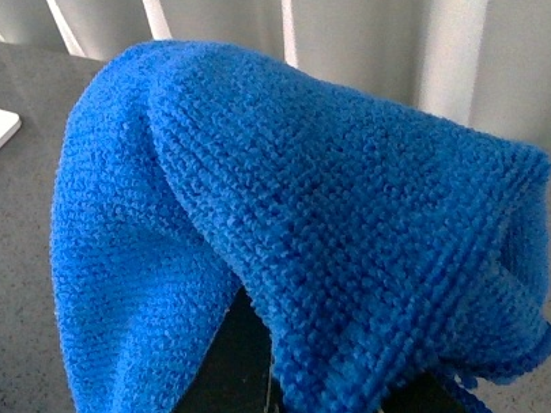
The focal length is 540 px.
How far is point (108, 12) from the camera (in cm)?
65.4
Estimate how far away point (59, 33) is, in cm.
72.5
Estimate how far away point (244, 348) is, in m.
0.068
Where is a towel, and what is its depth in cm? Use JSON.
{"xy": [302, 216], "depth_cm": 7.1}
